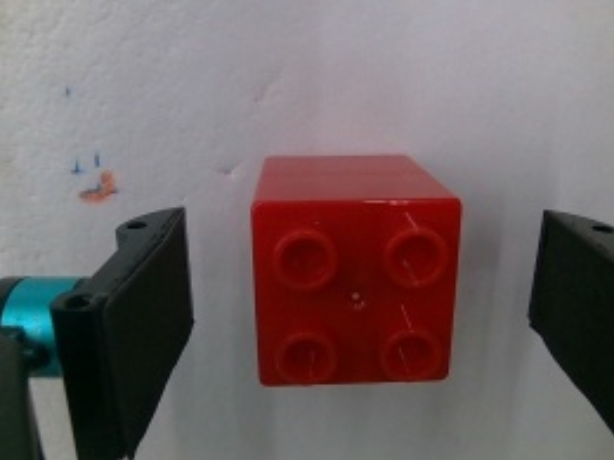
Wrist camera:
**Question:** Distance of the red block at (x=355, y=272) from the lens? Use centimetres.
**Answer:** 7.7 cm

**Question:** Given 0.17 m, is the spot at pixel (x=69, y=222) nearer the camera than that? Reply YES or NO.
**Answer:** YES

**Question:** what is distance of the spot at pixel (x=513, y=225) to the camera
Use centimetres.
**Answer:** 11.4 cm

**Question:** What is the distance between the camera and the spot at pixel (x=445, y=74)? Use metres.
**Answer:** 0.104 m

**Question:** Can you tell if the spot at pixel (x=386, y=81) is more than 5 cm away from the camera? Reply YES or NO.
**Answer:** YES

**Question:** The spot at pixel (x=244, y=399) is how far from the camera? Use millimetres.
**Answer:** 127 mm

